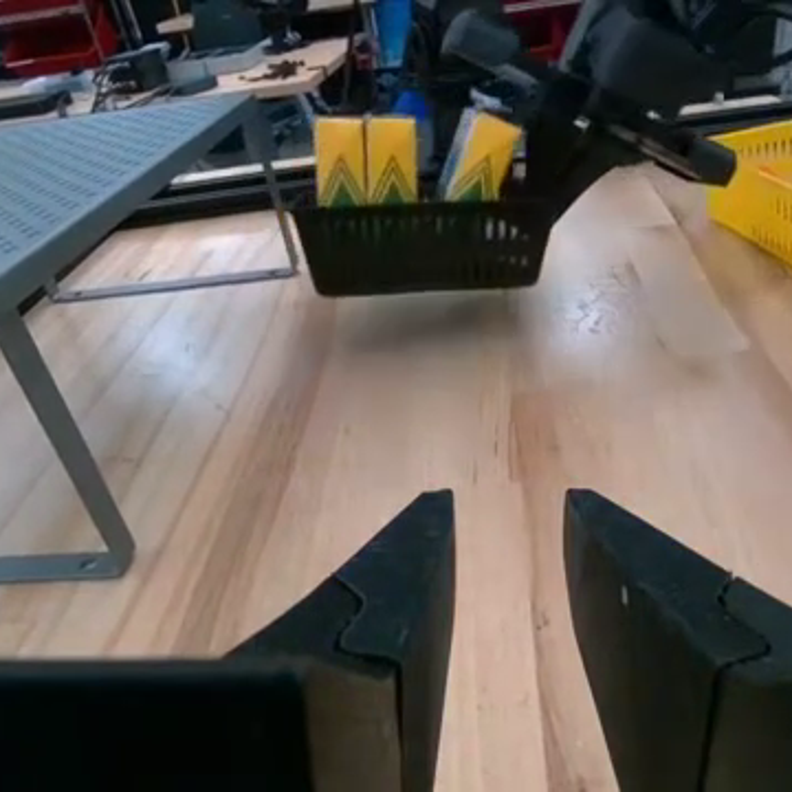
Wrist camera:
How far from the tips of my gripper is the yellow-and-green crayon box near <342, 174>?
32.7 cm, roughly.

